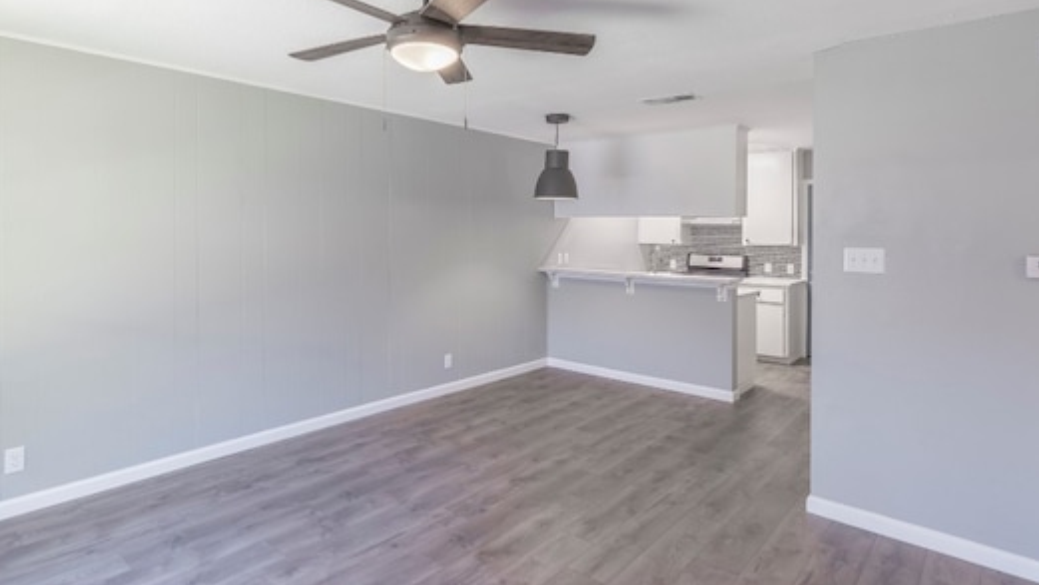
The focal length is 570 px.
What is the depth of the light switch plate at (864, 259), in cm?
289.0
